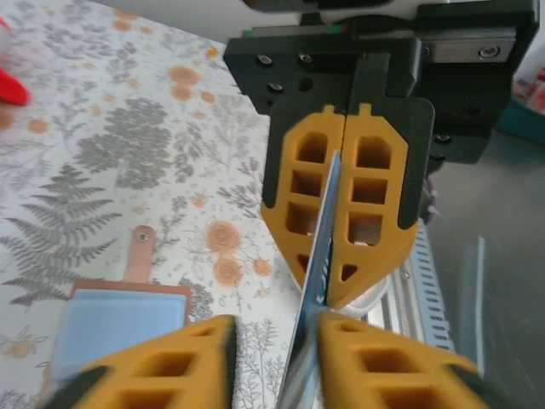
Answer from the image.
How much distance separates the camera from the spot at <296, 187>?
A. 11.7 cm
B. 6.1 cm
A
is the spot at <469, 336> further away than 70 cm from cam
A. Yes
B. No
B
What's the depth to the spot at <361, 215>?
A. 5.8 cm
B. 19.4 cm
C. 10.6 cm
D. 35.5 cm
C
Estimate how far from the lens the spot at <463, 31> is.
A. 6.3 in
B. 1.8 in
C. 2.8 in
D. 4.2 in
D
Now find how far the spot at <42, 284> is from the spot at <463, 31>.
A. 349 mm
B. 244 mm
A
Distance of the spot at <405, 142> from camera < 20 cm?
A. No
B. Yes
B
